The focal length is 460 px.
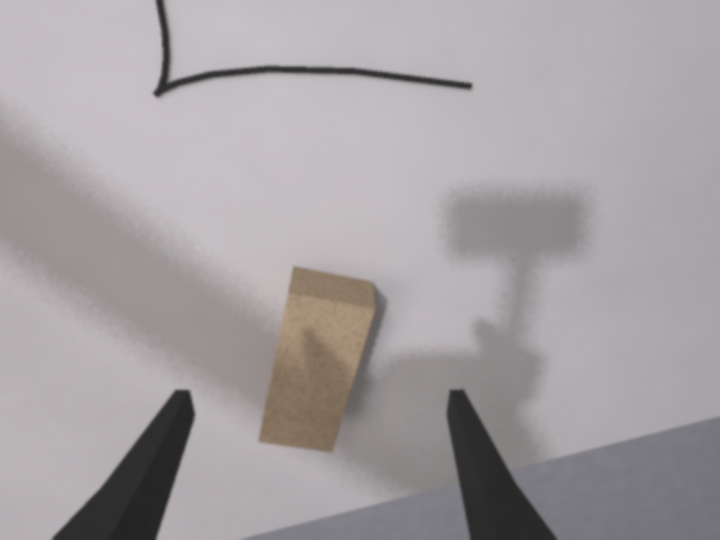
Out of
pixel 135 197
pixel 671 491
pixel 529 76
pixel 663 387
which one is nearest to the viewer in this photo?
pixel 529 76

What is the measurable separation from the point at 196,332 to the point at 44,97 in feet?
0.52

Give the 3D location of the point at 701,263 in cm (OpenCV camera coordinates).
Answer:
(22.4, -0.4, 30.5)

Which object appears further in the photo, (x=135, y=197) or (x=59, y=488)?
(x=59, y=488)

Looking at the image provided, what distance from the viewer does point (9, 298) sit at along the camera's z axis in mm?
296

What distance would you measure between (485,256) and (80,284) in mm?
257

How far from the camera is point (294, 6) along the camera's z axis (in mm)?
229

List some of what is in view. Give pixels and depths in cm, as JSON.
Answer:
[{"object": "box", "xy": [317, 359], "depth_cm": 28.3}]

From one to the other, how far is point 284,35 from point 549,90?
0.14 meters

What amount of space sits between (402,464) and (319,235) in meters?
0.21

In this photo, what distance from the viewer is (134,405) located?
0.34m

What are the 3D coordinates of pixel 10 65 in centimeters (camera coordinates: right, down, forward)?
(-17.7, -10.4, 23.5)

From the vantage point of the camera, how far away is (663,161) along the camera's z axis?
27.2cm

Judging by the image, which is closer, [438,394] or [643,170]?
[643,170]

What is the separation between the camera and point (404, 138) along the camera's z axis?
26.0 centimetres

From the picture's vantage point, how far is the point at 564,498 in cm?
174.0

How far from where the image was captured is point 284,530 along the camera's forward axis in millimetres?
1757

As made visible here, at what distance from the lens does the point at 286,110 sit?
0.25 meters
